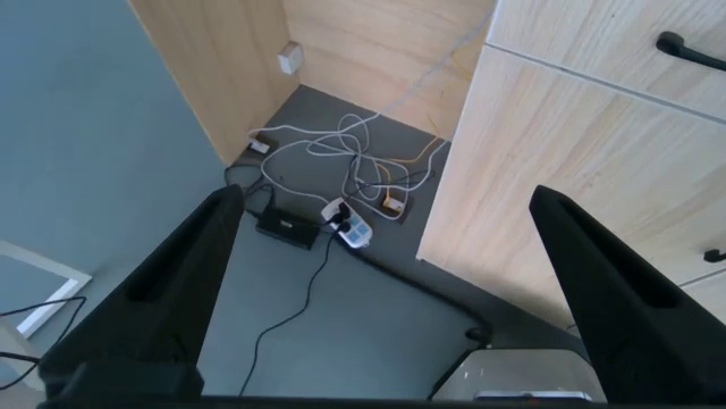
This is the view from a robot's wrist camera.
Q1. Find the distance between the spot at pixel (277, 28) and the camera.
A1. 115.2 centimetres.

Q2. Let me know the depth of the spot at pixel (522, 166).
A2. 58.8 centimetres, roughly.

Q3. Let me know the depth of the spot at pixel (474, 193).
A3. 69.7 centimetres.

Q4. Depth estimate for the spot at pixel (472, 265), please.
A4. It's 92.9 centimetres away.

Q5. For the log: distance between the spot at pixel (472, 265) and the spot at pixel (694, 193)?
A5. roughly 49.8 centimetres

